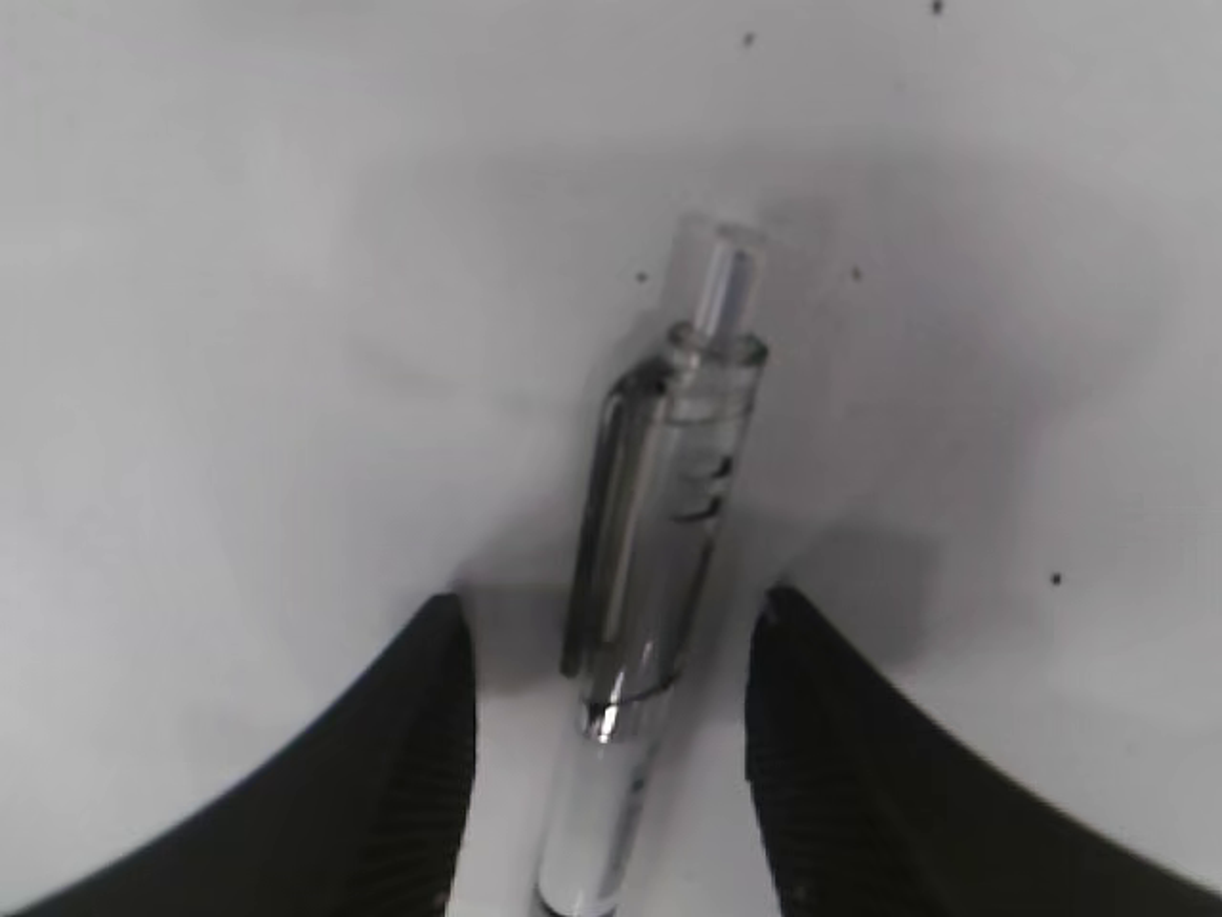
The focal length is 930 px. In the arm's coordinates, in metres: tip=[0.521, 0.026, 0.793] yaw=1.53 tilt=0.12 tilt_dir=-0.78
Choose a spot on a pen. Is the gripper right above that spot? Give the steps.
Pen: pixel (659, 574)
Going straight down, the gripper lands at: (606, 620)
Error right in the picture ≈ 0.006 m
Error up in the picture ≈ 0.016 m
Picture right, in the arm's axes = (cos(yaw), sin(yaw)) = (cos(1.53), sin(1.53)) = (0.041, 0.999)
Picture up, in the arm's axes = (-sin(yaw), cos(yaw)) = (-0.999, 0.041)
Move = error right * picture right + error up * picture up = 0.006 * (0.041, 0.999) + 0.016 * (-0.999, 0.041) = (-0.016, 0.007) m
Goal = tip + move = (0.521, 0.026) + (-0.016, 0.007) = (0.505, 0.033) m
Distance to move = sqrt((-0.016)^2 + 0.007^2) = 0.017 m
Lined up (within 0.02 m)? 0.017 < 0.02, so yes
